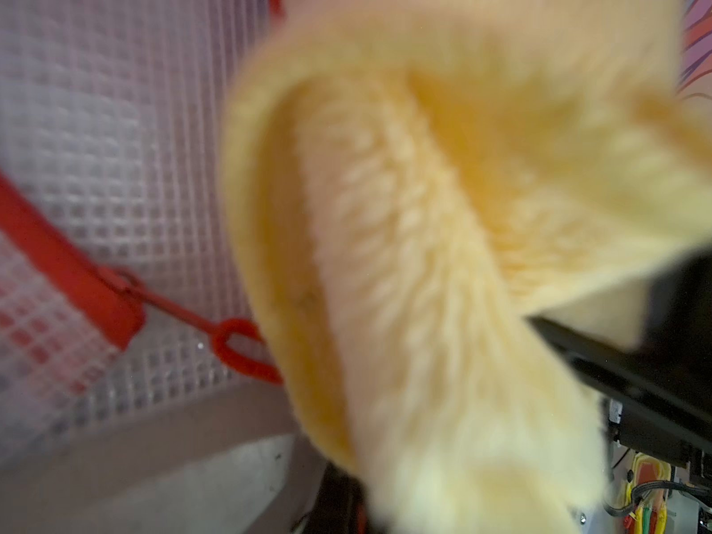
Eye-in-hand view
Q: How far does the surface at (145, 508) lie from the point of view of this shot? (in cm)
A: 6 cm
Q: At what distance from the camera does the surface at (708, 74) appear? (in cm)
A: 45 cm
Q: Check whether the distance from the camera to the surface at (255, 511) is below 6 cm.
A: No
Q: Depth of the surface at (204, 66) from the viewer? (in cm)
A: 6 cm
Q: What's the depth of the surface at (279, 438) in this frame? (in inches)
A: 3 in
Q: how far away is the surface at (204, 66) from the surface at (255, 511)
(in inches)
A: 4 in
